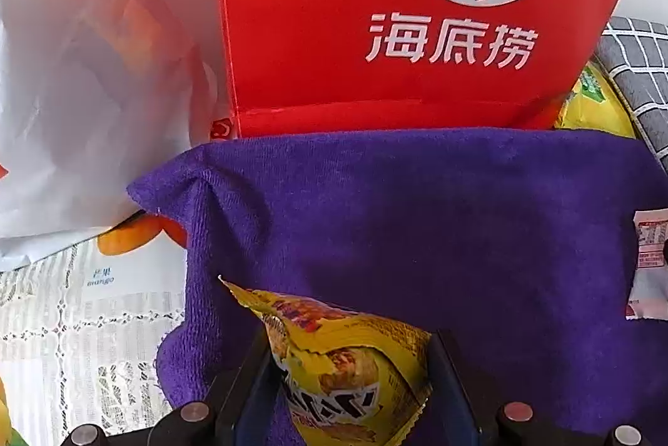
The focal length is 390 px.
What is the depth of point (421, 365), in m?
0.108
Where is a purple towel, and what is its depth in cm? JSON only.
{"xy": [425, 213], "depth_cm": 21.4}
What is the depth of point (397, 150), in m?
0.206
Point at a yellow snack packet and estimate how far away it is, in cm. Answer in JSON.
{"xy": [346, 369], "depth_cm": 9.3}
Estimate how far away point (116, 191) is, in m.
0.164
